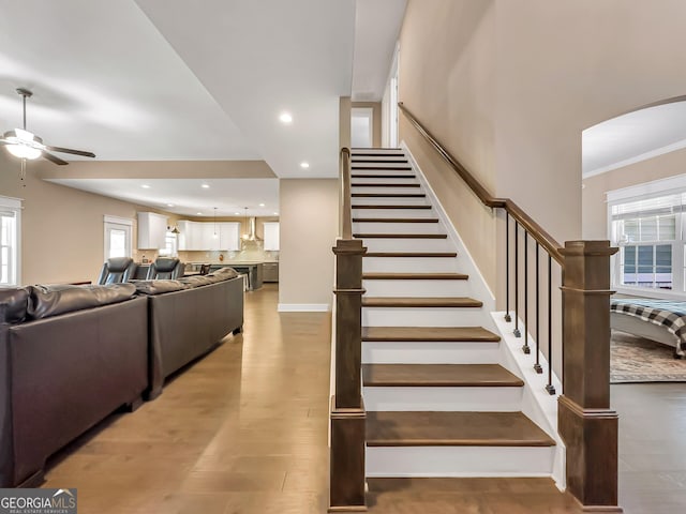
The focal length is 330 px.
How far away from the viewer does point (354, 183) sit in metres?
4.06

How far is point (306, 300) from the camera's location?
6.37 m

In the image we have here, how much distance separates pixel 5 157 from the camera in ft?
18.1

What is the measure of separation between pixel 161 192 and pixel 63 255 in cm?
228

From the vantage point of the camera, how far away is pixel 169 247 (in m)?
11.3

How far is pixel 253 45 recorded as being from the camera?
2396mm

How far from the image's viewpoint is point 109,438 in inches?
78.7

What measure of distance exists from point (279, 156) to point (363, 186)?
5.92ft

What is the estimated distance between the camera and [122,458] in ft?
5.90

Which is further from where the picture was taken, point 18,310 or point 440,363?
point 440,363

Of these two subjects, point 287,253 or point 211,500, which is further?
point 287,253

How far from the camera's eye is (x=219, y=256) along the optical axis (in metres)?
12.8

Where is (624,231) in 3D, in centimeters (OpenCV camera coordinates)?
(499, -45, 593)

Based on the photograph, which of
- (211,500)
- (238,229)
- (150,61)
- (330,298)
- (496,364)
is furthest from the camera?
(238,229)

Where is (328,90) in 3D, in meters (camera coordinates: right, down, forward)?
(-0.13, -1.54, 3.10)

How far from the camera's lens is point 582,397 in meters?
1.45

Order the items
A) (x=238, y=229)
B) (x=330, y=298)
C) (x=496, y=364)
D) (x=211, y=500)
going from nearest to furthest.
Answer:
(x=211, y=500) < (x=496, y=364) < (x=330, y=298) < (x=238, y=229)

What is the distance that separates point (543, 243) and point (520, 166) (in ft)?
2.35

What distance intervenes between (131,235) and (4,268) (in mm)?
3799

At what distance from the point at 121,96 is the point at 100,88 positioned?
0.22 metres

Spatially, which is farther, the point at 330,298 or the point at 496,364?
the point at 330,298

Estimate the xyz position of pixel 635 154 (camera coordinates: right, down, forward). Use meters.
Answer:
(4.70, -1.65, 5.38)

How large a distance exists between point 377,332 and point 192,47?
2389 millimetres
